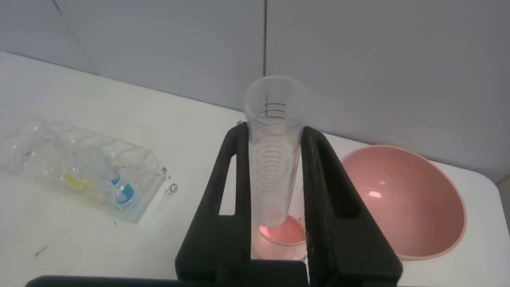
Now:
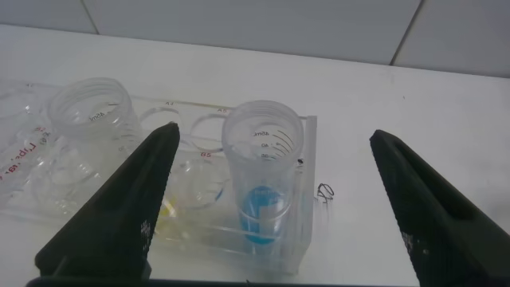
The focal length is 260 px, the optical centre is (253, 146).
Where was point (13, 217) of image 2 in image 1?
[24, 177]
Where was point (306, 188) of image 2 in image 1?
[164, 184]
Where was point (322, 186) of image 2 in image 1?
[173, 185]
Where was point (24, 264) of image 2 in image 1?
[24, 198]
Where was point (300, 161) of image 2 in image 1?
[169, 170]
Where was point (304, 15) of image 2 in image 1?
[203, 81]
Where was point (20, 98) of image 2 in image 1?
[43, 113]
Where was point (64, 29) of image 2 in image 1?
[79, 69]
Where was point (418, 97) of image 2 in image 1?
hidden
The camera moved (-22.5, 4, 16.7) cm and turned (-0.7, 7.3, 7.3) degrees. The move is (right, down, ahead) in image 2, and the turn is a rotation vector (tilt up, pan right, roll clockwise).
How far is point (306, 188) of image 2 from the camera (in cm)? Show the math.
In image 1: (164, 184)
Lens distortion: small
Corrected for the turn = (164, 184) rotated by (0.7, -7.3, -7.3) degrees = (131, 196)
Disparity in x = 131 - 306 = -175 px
Pixels from centre = 131 - 253 = -122 px
Depth = (focal length * move right - pixels from centre * move ahead) / disparity = (260 * (-22.5) - (-122) * 16.7) / (-175) = (-5850 - (-2037.4)) / (-175) = -3812.6 / (-175) = 21.8 cm
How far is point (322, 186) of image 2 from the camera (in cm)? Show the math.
In image 1: (173, 185)
Lens distortion: small
Corrected for the turn = (173, 185) rotated by (0.7, -7.3, -7.3) degrees = (141, 196)
Disparity in x = 141 - 322 = -181 px
Pixels from centre = 141 - 253 = -112 px
Depth = (focal length * move right - pixels from centre * move ahead) / disparity = (260 * (-22.5) - (-112) * 16.7) / (-181) = (-5850 - (-1870.4)) / (-181) = -3979.6 / (-181) = 22.0 cm
